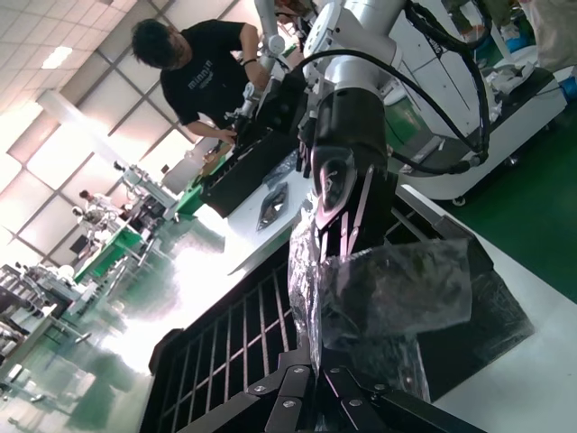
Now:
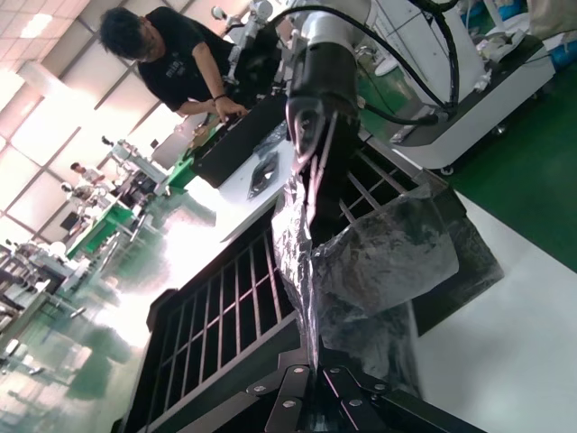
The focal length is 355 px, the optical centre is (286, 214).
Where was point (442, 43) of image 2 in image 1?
[453, 77]
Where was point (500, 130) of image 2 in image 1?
[513, 161]
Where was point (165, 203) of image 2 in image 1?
[174, 227]
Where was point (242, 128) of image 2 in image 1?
[253, 158]
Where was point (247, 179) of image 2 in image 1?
[256, 209]
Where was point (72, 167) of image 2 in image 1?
[81, 194]
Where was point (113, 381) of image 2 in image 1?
[115, 410]
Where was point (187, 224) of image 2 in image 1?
[196, 249]
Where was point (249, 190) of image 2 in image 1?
[258, 222]
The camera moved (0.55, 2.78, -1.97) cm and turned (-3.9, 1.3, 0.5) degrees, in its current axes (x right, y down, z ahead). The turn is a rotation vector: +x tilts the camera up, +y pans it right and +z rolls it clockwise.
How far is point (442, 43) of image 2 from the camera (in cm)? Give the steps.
In image 1: (453, 77)
Lens distortion: small
With the camera's turn undone = (453, 77) rotated by (3.9, -1.3, -0.5) degrees = (447, 49)
Parallax in y = 49 - 43 = 6 px, too small to triangulate
Depth by eye ≈ 145.6 cm
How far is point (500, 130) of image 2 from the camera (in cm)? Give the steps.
In image 1: (513, 161)
Lens distortion: small
With the camera's turn undone = (513, 161) rotated by (3.9, -1.3, -0.5) degrees = (504, 135)
Parallax in y = 135 - 130 = 5 px, too small to triangulate
Depth by eye ≈ 158.3 cm
